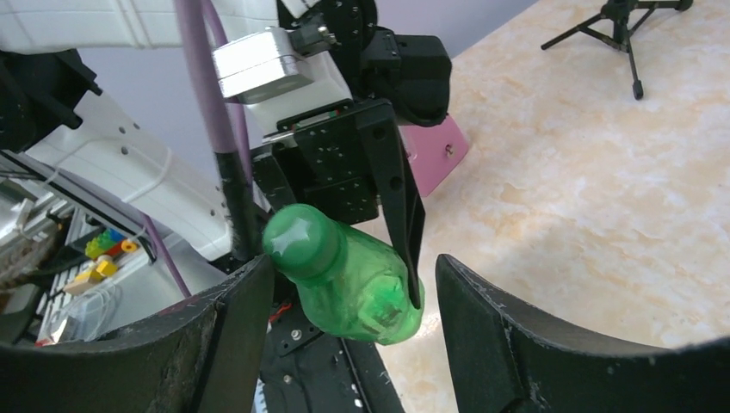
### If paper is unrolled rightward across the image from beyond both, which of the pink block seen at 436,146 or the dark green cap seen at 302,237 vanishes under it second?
The pink block

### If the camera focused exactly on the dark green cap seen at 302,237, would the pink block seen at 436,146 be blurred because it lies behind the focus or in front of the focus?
Behind the focus

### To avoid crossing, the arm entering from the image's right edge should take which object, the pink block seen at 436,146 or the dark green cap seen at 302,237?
The pink block

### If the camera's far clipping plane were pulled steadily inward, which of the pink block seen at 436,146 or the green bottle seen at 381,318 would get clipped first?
The pink block

